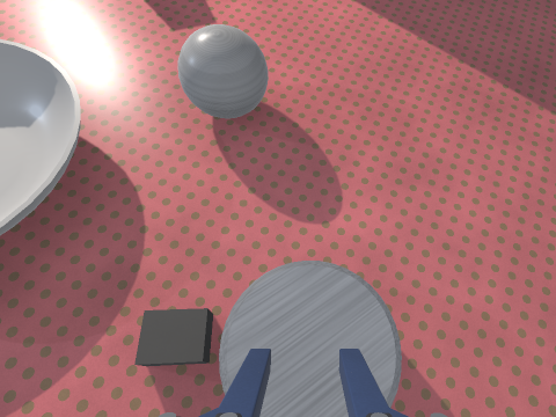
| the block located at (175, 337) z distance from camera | 172 mm |
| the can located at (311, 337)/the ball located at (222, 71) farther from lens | the ball |
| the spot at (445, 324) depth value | 187 mm |
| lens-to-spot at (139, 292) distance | 200 mm |
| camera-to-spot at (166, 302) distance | 197 mm |
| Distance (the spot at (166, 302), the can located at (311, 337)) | 90 mm |
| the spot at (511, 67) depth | 290 mm |
